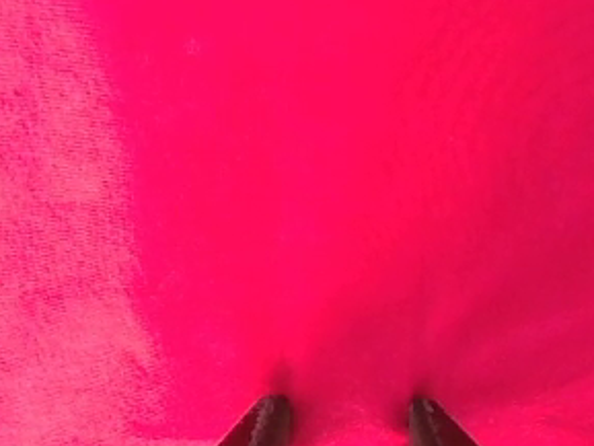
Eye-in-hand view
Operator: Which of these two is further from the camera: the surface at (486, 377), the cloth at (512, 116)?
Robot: the surface at (486, 377)
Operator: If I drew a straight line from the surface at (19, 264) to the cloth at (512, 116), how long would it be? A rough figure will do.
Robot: 9 cm
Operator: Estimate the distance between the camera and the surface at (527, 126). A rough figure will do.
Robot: 12 cm
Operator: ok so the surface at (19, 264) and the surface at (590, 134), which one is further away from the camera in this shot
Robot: the surface at (19, 264)
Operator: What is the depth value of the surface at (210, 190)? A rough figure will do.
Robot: 13 cm
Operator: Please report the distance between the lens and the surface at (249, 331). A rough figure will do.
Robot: 14 cm
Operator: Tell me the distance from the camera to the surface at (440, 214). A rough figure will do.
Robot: 13 cm
